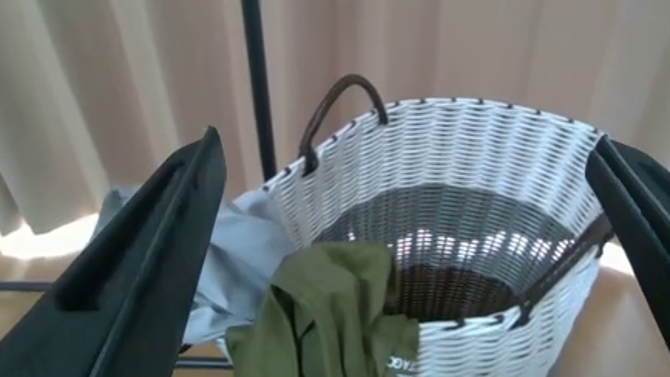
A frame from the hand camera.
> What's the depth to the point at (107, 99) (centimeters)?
95.2 cm
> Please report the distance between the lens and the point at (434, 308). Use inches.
34.6 in
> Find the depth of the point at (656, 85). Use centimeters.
87.0 cm
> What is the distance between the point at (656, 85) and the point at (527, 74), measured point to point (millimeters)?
234 mm
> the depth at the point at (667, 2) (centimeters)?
79.0 cm
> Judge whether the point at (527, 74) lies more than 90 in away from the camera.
Nope
